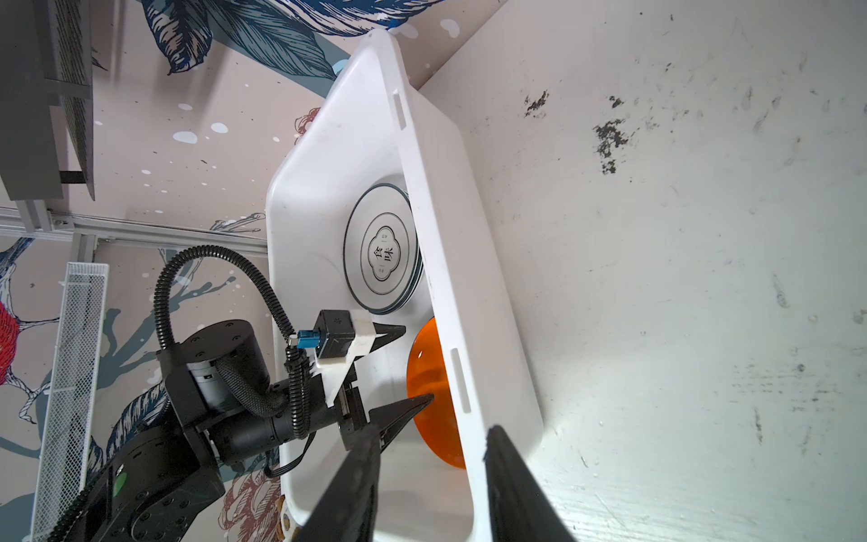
**Question:** Say the move that gets the fingers lined up with the white plastic bin at x=377, y=134. [inches] Roughly is fine. Just the number. Count left and down as positive.
**Answer:** (3, -2)

**Question:** What's the spacing between the jaw tips and the orange plate at x=426, y=367, in inches? Roughly is fine. Just the number.
**Answer:** 12

**Question:** Tell me how much farther the gripper must advance to line up with the white plastic bin at x=377, y=134. [inches] Roughly is fine. Just the number.
**Answer:** 15

